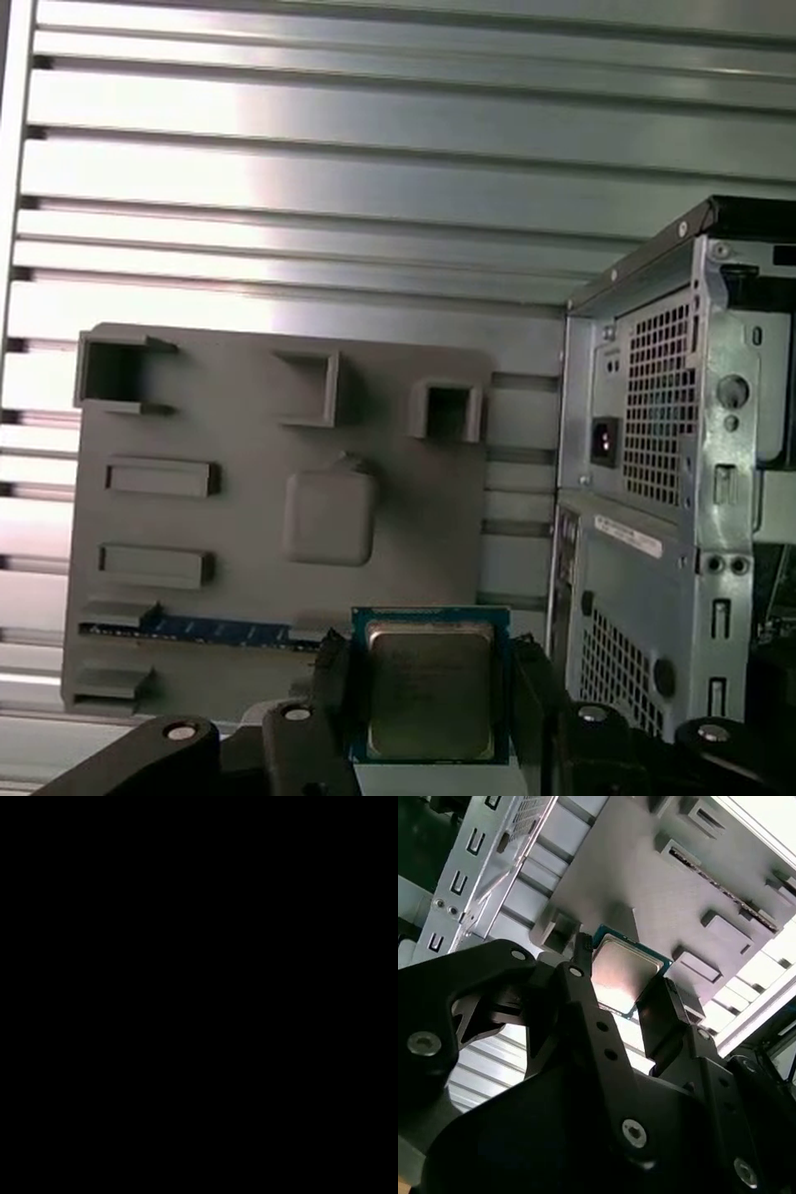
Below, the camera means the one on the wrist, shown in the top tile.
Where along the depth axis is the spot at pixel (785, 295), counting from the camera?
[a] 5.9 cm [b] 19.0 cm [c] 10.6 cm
[b]
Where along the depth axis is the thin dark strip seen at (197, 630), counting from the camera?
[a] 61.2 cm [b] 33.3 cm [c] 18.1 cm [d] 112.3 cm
[b]
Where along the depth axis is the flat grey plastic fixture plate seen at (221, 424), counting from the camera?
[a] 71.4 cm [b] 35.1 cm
[b]
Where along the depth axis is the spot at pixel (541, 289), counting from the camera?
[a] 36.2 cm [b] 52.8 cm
[a]
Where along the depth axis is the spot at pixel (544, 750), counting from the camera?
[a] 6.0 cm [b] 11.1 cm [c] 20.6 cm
[b]
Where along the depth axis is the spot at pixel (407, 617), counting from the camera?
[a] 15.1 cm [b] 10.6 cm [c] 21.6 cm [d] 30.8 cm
[a]
